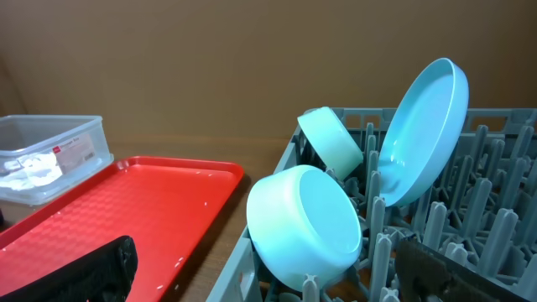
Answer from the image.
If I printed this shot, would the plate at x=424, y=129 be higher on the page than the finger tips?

Yes

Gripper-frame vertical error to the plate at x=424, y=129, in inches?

Down by 2.0 in

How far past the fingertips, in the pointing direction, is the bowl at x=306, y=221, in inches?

3.8 in

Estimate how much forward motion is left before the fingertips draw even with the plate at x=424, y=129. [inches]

10.5 in

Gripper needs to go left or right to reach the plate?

Right

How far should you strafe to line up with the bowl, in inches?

Right by 1.2 in

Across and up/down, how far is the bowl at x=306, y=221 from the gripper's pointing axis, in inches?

Right by 1.2 in, down by 2.6 in

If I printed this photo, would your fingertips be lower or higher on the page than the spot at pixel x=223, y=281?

Higher

